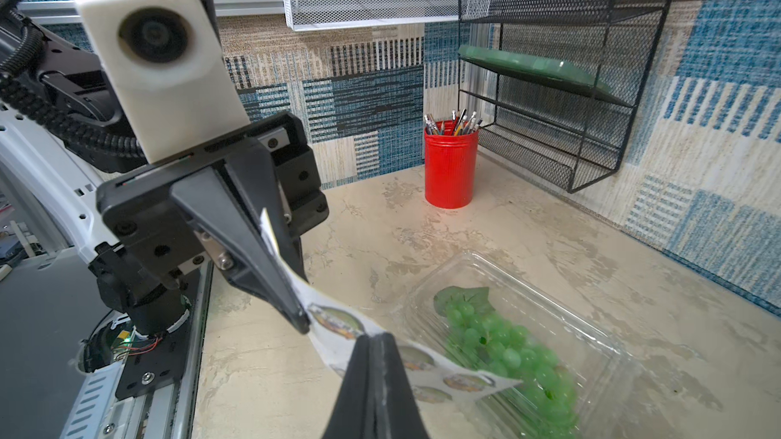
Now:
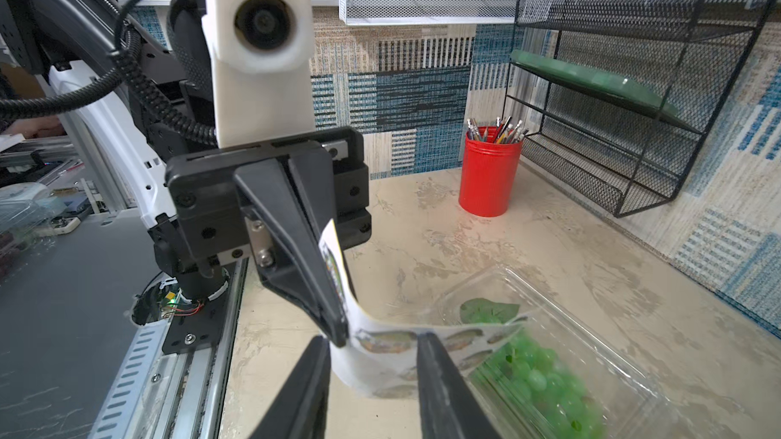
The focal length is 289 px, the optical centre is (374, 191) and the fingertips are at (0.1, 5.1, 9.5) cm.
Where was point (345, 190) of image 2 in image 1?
[293, 176]
